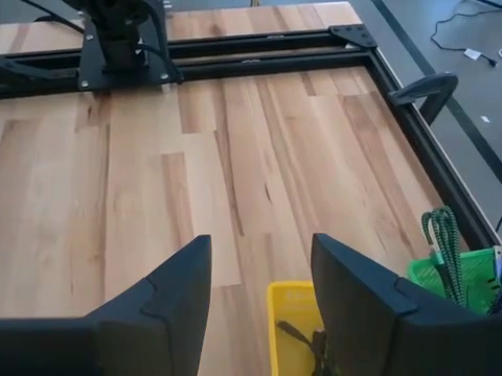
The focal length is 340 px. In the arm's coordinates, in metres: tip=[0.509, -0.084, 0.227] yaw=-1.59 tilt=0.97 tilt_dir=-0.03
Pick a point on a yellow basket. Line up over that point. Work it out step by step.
Yellow basket: at (292, 301)
Where the gripper would land: (239, 362)
Gap right in the image ≈ 0.045 m
Gap up in the image ≈ 0.045 m
Image right, in the arm's axes = (cos(yaw), sin(yaw)) = (cos(-1.59), sin(-1.59)) = (-0.019, -1.000)
Image up, in the arm's axes = (-sin(yaw), cos(yaw)) = (1.000, -0.019)
Move = gap right × image right + gap up × image up = 0.045 × (-0.019, -1.000) + 0.045 × (1.000, -0.019) = (0.044, -0.046) m
Goal = tip + move = (0.509, -0.084) + (0.044, -0.046) = (0.553, -0.130) m
Distance to move = √(0.044² + (-0.046)²) = 0.064 m
Lined up already (within 0.02 m)? 0.064 ≥ 0.02, so no
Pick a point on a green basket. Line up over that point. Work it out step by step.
Green basket: at (478, 265)
Where the gripper would land: (239, 362)
Gap right in the image ≈ 0.216 m
Gap up in the image ≈ 0.072 m
Image right, in the arm's axes = (cos(yaw), sin(yaw)) = (cos(-1.59), sin(-1.59)) = (-0.019, -1.000)
Image up, in the arm's axes = (-sin(yaw), cos(yaw)) = (1.000, -0.019)
Move = gap right × image right + gap up × image up = 0.216 × (-0.019, -1.000) + 0.072 × (1.000, -0.019) = (0.068, -0.217) m
Goal = tip + move = (0.509, -0.084) + (0.068, -0.217) = (0.577, -0.301) m
Distance to move = √(0.068² + (-0.217)²) = 0.227 m
Lined up already (within 0.02 m)? 0.227 ≥ 0.02, so no
